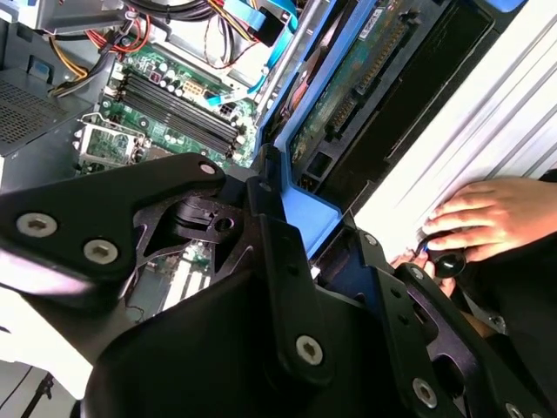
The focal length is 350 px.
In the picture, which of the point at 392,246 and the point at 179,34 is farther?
the point at 392,246

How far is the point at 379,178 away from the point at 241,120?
0.28m

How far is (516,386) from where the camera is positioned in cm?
8.7

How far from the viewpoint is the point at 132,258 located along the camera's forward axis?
6.9cm

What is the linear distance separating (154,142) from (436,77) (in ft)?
1.15

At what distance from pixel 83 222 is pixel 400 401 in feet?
0.24

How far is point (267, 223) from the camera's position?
0.10m

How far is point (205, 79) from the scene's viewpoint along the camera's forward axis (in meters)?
0.37

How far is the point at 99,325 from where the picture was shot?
66mm

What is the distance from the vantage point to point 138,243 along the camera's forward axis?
0.09 metres

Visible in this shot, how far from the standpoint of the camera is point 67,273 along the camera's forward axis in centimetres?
6.0

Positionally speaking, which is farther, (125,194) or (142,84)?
(142,84)

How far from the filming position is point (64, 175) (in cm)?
40.5

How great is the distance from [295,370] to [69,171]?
437mm

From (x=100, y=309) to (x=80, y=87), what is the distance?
1.302 ft

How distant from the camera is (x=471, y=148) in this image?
1.375 feet

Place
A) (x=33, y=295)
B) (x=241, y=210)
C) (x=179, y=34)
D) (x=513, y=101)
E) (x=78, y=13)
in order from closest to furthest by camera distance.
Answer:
(x=33, y=295) < (x=241, y=210) < (x=78, y=13) < (x=179, y=34) < (x=513, y=101)

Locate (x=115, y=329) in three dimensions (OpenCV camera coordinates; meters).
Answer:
(-0.032, 0.024, 0.067)

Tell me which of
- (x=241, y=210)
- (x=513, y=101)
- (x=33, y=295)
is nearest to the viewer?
(x=33, y=295)

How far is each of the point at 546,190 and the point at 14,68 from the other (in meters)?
0.63

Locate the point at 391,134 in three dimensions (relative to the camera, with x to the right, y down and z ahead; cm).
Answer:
(4.2, -2.7, 12.8)

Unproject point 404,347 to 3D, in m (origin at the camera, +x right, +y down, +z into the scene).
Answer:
(0.029, 0.032, 0.079)

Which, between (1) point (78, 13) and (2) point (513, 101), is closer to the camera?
(1) point (78, 13)
